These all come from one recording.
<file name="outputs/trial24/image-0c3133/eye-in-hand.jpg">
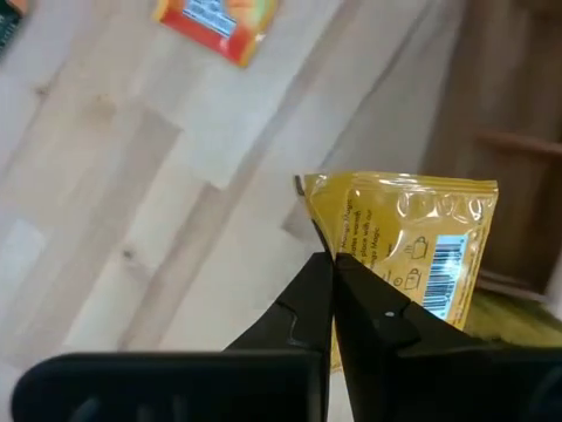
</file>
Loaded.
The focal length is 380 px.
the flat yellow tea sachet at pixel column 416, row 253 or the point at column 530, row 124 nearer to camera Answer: The flat yellow tea sachet at pixel column 416, row 253 is closest.
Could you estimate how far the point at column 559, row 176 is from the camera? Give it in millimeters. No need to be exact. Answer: Approximately 207mm.
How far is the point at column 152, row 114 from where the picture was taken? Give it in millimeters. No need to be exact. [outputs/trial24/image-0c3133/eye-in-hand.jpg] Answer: Approximately 251mm.
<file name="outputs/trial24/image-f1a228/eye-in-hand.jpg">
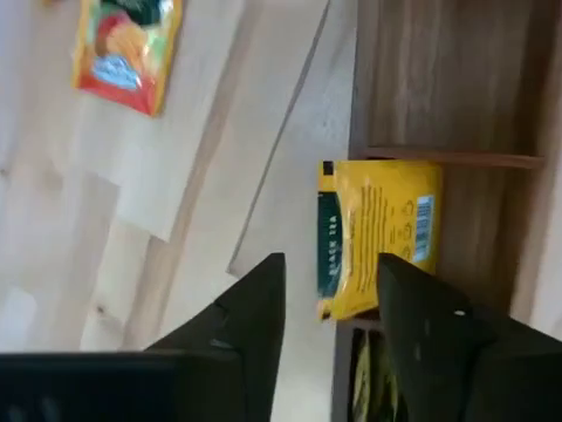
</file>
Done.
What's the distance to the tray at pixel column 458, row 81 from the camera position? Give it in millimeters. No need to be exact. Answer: About 177mm.
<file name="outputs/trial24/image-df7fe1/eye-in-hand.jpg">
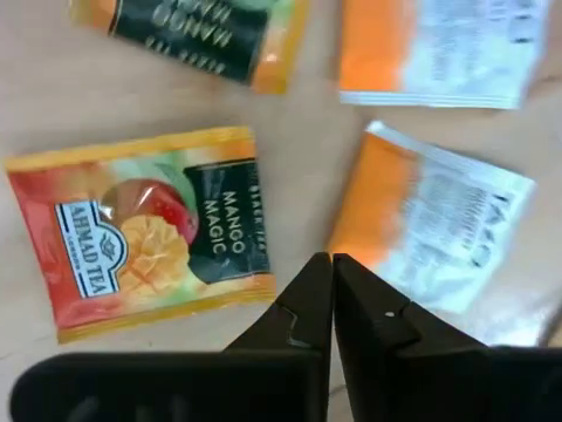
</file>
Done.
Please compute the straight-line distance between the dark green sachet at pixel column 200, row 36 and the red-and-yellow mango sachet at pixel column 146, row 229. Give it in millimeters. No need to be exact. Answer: About 64mm.
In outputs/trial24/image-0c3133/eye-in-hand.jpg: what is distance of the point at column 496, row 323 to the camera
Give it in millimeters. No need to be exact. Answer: Looks like 225mm.
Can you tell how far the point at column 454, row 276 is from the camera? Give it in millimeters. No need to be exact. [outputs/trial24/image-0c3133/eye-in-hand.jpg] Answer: About 130mm from the camera.
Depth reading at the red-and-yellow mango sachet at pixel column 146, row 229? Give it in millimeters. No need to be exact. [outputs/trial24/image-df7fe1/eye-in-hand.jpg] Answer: The red-and-yellow mango sachet at pixel column 146, row 229 sits about 129mm away.
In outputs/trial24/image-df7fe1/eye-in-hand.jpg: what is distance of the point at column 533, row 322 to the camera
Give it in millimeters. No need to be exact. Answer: 184mm or so.
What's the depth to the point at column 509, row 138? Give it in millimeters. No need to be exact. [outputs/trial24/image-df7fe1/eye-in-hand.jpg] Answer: That's 154mm.
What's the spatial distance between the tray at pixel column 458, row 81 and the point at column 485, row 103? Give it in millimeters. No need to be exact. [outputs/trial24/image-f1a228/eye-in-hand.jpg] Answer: It's about 17mm.
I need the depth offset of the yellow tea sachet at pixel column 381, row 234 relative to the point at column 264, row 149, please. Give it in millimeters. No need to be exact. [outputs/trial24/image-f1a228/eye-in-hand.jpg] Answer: -58mm, approximately.
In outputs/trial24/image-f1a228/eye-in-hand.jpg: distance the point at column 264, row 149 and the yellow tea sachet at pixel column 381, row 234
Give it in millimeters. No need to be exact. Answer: About 90mm, straight-line.
